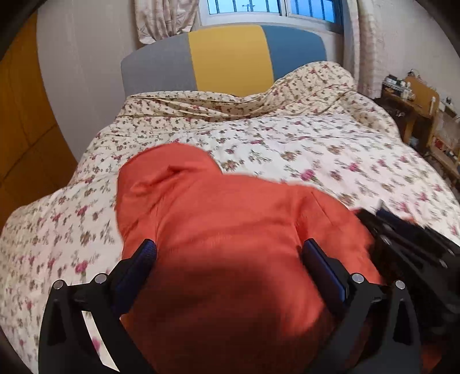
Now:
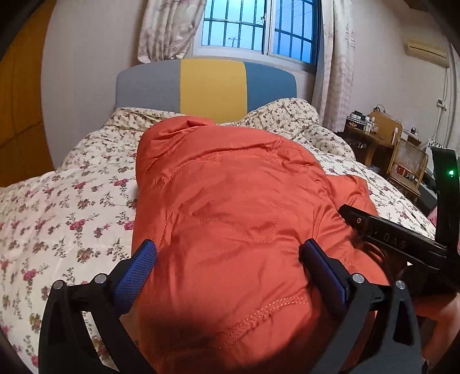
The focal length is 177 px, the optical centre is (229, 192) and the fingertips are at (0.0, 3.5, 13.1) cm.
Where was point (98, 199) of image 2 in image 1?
[99, 232]
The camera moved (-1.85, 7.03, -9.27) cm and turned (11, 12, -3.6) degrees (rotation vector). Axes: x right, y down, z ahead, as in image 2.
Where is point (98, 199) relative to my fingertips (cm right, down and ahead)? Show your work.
Same point in image 1: (99, 232)
Lens distortion: too large to triangulate
Depth by eye ≈ 24.6 cm
Right of the camera ≈ -22.9 cm
Down from the camera ≈ 1.3 cm
Offset = (right, down, depth) − fingertips = (-22.9, 1.3, 24.6) − (0.0, 3.5, 13.1) = (-22.9, -2.2, 11.5) cm
Would closing now pinch that exact spot? no
